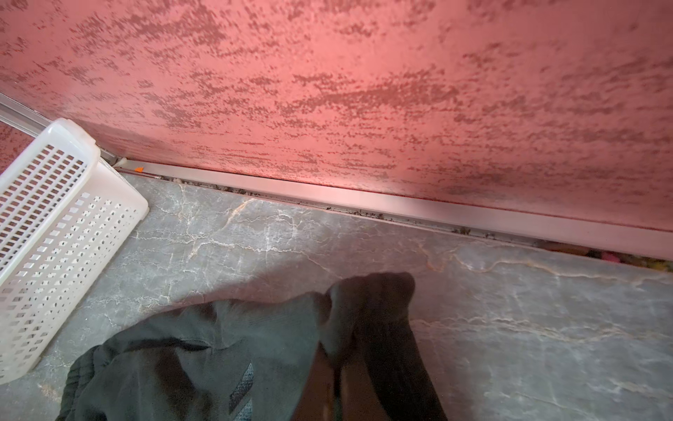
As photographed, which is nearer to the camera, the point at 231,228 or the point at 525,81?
the point at 525,81

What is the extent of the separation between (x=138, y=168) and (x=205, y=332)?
1.323 ft

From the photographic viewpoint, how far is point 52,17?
0.581 feet

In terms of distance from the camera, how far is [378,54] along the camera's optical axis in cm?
12.3

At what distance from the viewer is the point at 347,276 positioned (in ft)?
0.765

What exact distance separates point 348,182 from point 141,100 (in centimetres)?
23.8

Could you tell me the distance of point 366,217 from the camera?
25.9 centimetres

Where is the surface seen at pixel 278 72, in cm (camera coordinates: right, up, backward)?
(-3.5, 8.1, -15.6)

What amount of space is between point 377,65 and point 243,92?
0.367 ft

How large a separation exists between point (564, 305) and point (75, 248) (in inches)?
20.90

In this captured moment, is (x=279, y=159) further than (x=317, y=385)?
Yes

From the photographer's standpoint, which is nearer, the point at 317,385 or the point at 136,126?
the point at 317,385

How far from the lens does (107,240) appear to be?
1.142 ft

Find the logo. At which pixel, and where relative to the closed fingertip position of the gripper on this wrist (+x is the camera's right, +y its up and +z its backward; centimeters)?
(242, 390), offset (-7.8, -10.5, -11.6)

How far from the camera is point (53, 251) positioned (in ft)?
0.965

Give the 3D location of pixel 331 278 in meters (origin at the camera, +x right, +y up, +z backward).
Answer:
(0.000, -0.070, -0.239)

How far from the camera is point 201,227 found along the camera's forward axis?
0.333m

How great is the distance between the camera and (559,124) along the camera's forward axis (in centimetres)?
12.7

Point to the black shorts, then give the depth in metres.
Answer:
(218, 346), 0.238 metres
